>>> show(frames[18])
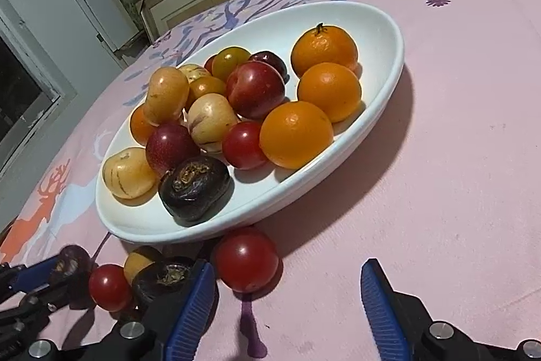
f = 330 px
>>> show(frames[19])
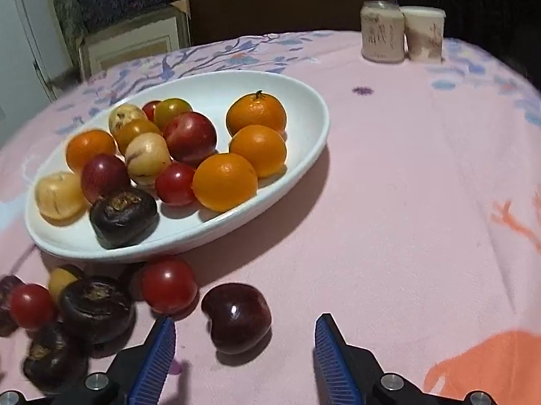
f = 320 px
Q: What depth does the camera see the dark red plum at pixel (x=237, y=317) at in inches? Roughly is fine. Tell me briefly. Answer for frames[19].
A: Close to 5 in.
